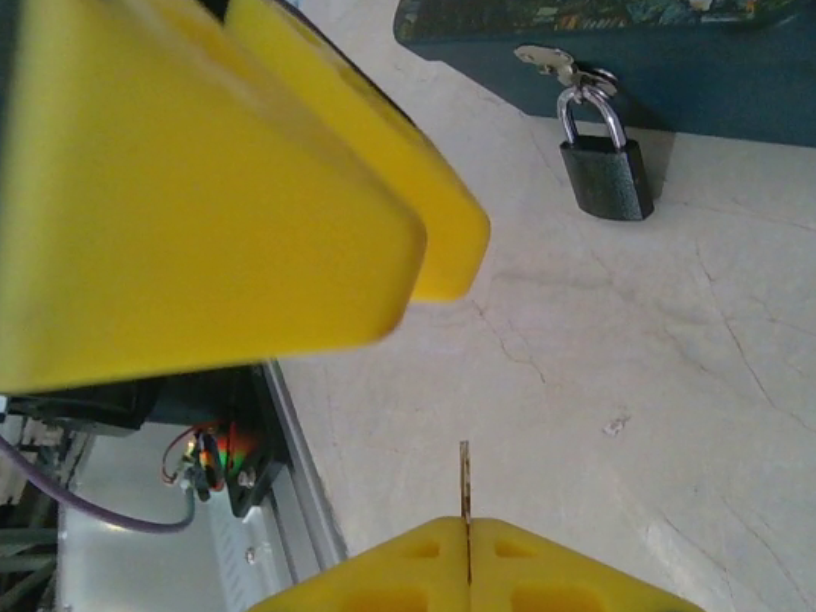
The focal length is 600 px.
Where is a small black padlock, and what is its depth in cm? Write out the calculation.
Position in the image: (605, 165)
Edge pixels: (580, 87), (622, 220)
Size in the image = √((622 - 580)² + (220 - 87)²) = 139 px
Real size ≈ 4.9 cm
Distance from the camera = focal length × real size / size in the image = 600 × 4.9 / 139 = 21.2 cm
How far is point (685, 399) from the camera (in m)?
0.194
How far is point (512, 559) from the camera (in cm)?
7.6
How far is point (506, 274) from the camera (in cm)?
26.9
